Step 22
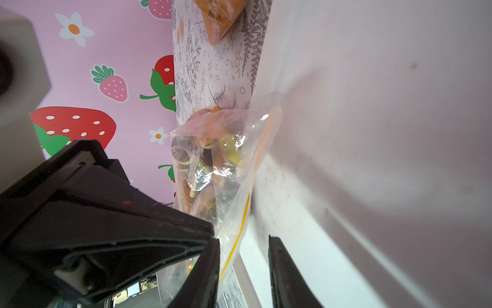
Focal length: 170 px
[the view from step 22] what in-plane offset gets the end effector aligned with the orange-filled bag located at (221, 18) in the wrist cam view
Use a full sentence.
Before approaching the orange-filled bag located at (221, 18), the arm must first move 19 mm to the left and 115 mm up.
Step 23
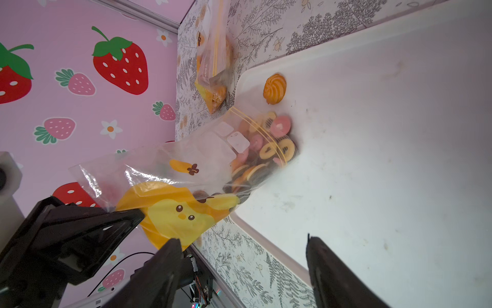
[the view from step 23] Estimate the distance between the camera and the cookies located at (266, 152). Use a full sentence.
Seen from the camera, the cookies located at (266, 152) lie at a depth of 227 mm.
